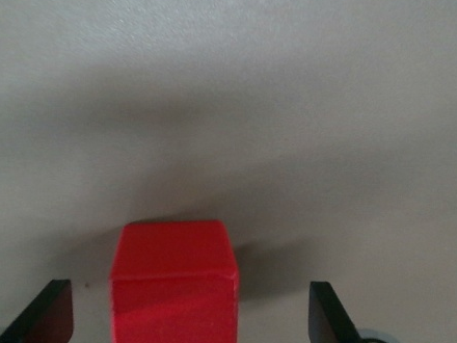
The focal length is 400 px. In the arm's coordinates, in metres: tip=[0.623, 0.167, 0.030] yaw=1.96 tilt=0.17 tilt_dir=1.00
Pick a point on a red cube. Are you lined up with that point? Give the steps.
Red cube: pixel (172, 313)
Spot straight below the gripper: (191, 290)
Offset right in the image: about -0.007 m
Offset up in the image: about -0.002 m
Image right, in the arm's axes = (cos(yaw), sin(yaw)) = (cos(1.96), sin(1.96)) = (-0.379, 0.925)
Image up, in the arm's axes = (-sin(yaw), cos(yaw)) = (-0.925, -0.379)
Move = offset right * image right + offset up * image up = -0.007 * (-0.379, 0.925) + (-0.002) * (-0.925, -0.379) = (0.005, -0.006) m
Goal = tip + move = (0.623, 0.167) + (0.005, -0.006) = (0.628, 0.161) m
Length of the move = sqrt(0.005^2 + (-0.006)^2) = 0.008 m
Lined up (within 0.02 m)? 0.008 < 0.02, so yes
